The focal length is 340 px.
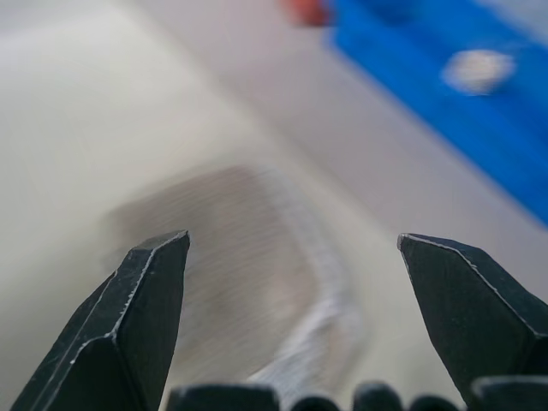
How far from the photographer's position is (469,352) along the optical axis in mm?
70

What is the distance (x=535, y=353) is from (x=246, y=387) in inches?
2.00

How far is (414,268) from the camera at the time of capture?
9.3 cm

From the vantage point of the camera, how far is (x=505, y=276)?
6.8 cm

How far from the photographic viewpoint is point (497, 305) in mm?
64

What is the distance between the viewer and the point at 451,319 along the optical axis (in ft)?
0.249

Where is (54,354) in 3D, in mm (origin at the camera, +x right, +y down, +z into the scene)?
(-36, 25, 56)

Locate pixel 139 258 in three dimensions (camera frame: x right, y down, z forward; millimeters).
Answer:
(-28, 11, 73)

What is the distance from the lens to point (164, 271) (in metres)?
0.077

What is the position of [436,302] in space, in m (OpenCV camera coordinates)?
(0.041, 0.024, 0.082)

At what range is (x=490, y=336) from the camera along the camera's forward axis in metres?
0.065

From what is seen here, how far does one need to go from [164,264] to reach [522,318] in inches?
2.78

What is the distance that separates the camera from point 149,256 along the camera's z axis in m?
0.073

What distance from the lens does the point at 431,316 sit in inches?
3.32
